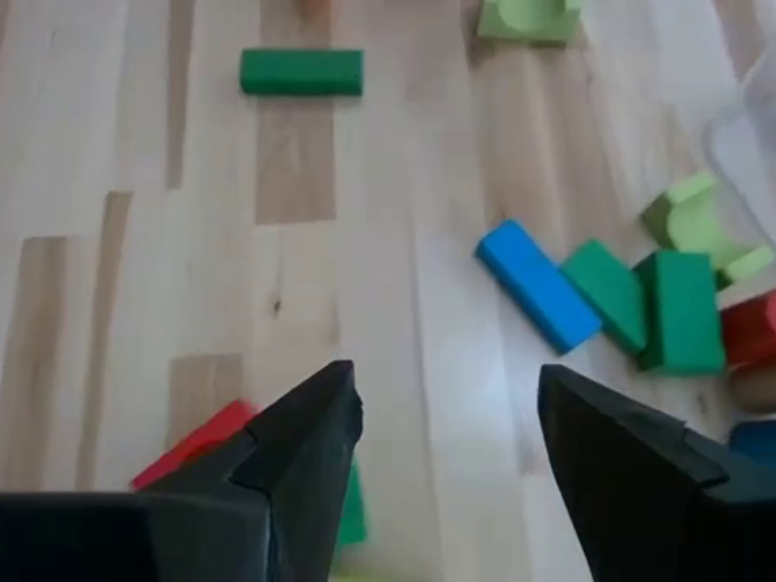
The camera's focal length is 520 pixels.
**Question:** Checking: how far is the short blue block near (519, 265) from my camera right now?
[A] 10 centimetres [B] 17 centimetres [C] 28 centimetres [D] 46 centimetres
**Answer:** [C]

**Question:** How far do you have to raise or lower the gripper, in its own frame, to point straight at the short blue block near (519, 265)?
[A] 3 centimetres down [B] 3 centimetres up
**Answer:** [A]

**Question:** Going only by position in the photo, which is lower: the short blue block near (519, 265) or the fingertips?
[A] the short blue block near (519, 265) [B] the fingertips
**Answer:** [B]

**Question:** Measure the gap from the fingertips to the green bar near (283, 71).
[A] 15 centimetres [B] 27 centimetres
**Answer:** [B]

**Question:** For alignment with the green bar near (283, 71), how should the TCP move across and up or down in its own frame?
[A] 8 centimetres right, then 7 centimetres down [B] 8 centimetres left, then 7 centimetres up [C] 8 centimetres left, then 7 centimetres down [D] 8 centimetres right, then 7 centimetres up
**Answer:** [B]

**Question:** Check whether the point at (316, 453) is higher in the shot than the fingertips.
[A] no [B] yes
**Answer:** [A]

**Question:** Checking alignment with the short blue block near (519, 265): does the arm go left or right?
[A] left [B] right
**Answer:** [B]

